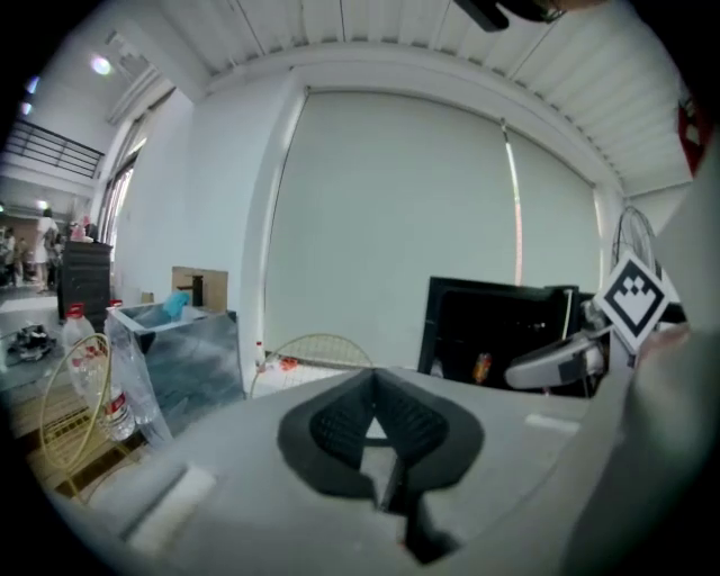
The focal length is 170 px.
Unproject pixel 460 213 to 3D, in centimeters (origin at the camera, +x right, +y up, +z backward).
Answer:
(62.1, 47.7, -100.9)

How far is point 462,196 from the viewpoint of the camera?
1003mm

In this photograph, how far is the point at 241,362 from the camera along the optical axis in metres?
0.802

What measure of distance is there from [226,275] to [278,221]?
47.0 centimetres

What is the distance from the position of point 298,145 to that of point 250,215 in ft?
2.170

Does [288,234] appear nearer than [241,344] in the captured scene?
No

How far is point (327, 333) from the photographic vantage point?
103.9 cm

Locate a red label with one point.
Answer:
(117, 403)

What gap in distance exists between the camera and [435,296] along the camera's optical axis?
1.326 feet

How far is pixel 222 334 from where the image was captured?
0.668 m

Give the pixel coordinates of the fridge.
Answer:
(506, 326)

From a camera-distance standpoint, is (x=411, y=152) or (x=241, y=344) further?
(x=411, y=152)

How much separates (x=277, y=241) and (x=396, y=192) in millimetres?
827

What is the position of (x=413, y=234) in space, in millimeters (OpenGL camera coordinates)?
(285, 311, -1017)

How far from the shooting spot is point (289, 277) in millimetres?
1025

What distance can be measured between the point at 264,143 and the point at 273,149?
0.088 m

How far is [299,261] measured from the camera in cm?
102.2

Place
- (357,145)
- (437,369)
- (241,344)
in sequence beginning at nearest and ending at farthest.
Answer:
1. (437,369)
2. (241,344)
3. (357,145)

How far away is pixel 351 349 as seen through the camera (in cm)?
105.7
